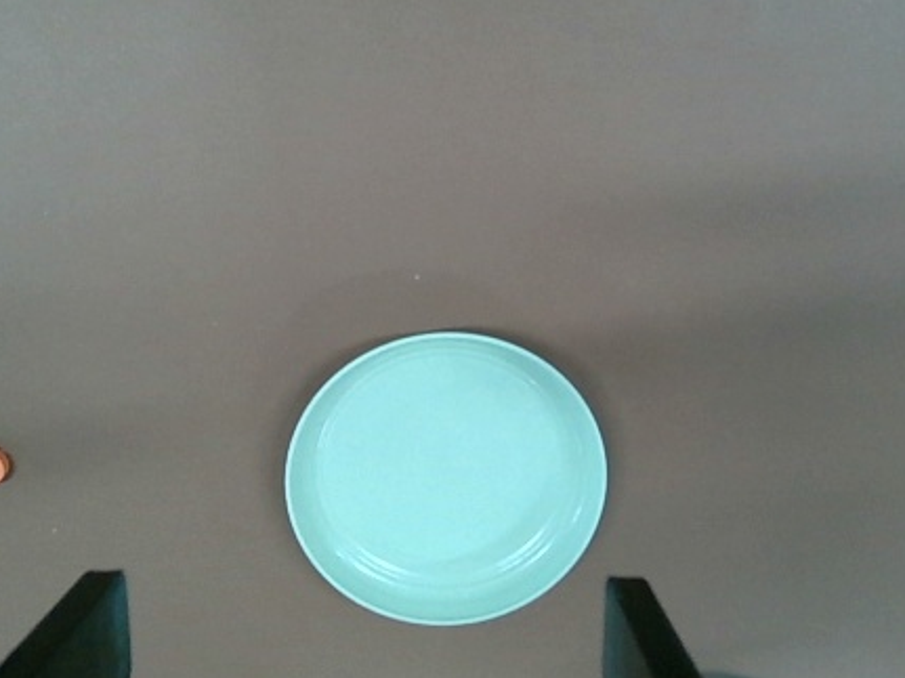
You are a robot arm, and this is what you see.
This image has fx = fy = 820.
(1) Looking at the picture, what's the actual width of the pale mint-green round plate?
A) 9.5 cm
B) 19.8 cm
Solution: B) 19.8 cm
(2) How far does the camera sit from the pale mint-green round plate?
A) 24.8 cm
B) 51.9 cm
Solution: B) 51.9 cm
